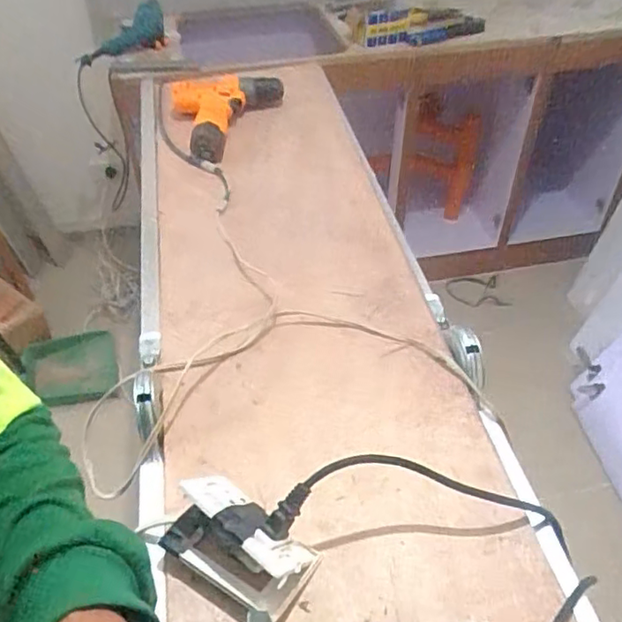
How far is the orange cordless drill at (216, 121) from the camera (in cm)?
97.9
